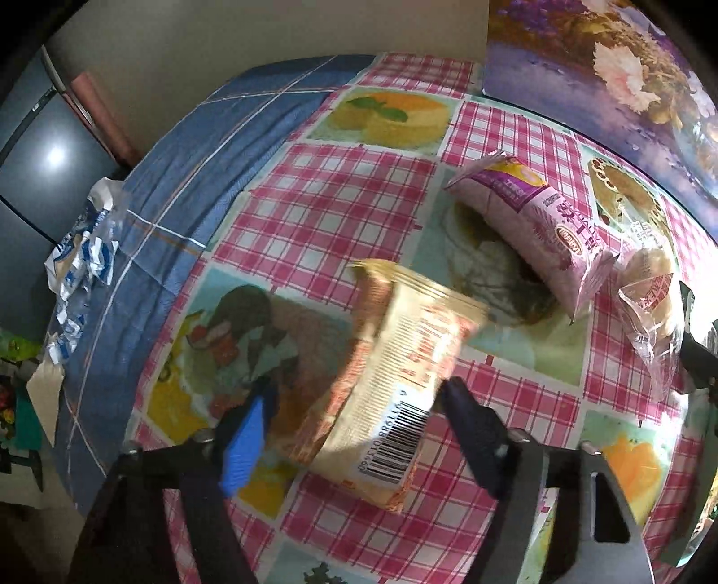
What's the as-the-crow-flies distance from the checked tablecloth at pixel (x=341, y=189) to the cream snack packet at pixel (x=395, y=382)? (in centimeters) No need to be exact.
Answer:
Approximately 14 centimeters
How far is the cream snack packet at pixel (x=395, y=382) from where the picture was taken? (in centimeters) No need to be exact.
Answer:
Approximately 10 centimeters
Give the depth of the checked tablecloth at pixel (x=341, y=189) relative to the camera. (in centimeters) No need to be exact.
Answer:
Approximately 18 centimeters
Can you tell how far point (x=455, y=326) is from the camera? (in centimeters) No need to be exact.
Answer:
Approximately 10 centimeters
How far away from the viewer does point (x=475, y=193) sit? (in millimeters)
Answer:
Approximately 129 millimeters
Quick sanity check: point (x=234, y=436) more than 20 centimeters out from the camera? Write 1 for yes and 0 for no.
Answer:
0
